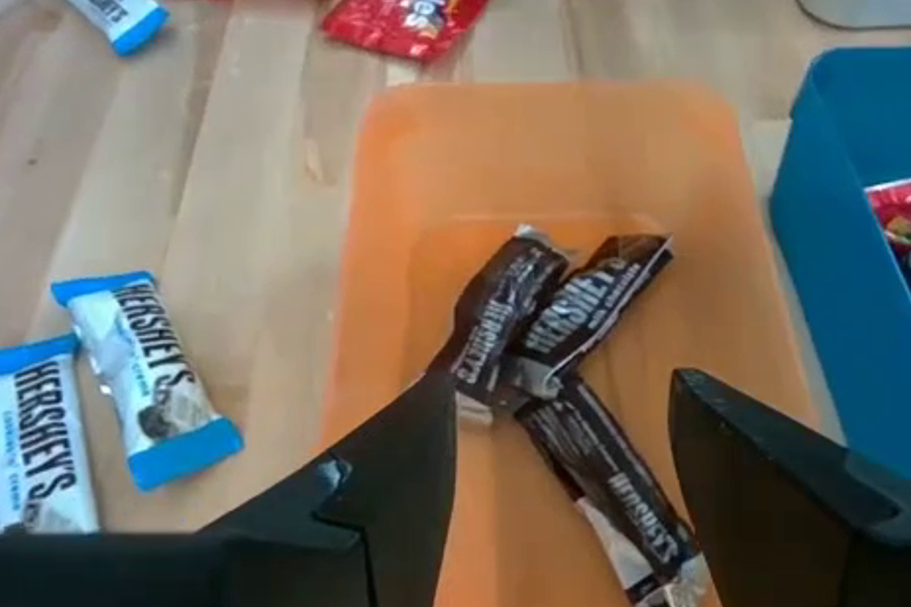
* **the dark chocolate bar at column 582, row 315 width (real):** 1.0 inches
